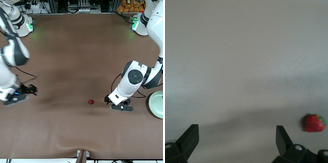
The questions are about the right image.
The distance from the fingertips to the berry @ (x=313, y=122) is 153 mm.
